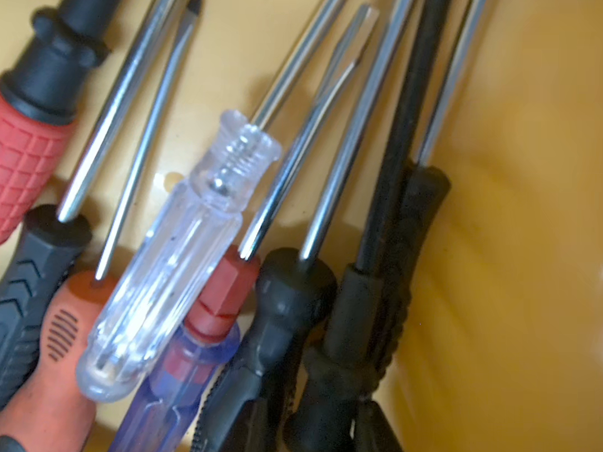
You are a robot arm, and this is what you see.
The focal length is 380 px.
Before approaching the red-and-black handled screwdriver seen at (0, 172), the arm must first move 0.07 meters left and 0.05 meters up.
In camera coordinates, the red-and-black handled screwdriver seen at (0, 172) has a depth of 0.09 meters.
